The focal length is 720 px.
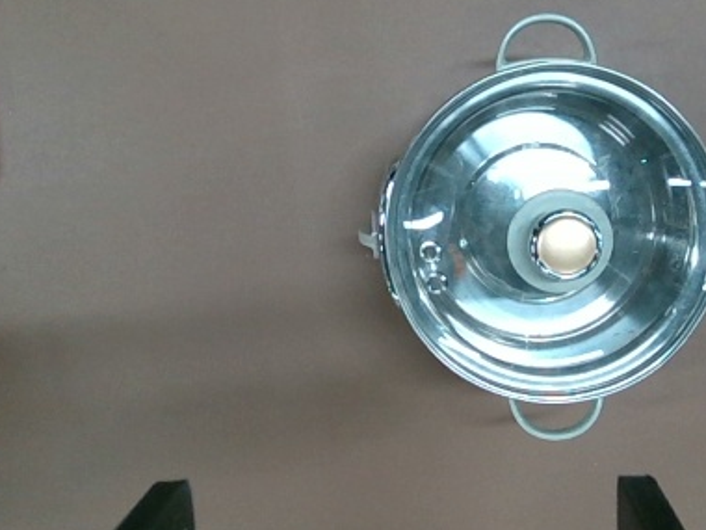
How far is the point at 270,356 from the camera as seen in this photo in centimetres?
66.8

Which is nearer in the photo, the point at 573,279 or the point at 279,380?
the point at 573,279

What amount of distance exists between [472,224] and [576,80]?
0.146 metres

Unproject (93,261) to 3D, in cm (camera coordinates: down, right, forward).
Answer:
(-0.4, -22.8, 67.8)

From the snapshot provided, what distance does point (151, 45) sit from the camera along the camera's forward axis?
645 millimetres

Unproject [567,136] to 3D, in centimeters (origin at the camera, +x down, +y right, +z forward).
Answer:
(-10.3, 17.3, 55.9)

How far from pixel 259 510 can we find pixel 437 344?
0.278 metres

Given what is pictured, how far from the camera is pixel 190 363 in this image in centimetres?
67.9

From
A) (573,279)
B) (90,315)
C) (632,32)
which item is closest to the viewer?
(573,279)

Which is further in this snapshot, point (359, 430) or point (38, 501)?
point (38, 501)

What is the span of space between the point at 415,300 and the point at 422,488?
22.8cm

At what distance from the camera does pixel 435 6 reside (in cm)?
60.7

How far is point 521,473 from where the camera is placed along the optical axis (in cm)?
65.3

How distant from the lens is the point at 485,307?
55.7 centimetres

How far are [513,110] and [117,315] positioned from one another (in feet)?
1.302

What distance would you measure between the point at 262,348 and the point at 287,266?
3.06 inches

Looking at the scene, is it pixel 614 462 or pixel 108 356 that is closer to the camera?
pixel 614 462

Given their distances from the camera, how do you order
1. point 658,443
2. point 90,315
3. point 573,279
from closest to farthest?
point 573,279, point 658,443, point 90,315

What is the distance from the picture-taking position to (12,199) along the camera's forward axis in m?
0.680

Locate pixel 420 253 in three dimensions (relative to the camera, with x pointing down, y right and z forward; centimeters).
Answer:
(-0.9, 5.1, 53.3)

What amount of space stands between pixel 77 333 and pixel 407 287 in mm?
332

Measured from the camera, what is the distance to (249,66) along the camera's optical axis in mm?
636

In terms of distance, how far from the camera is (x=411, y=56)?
616mm
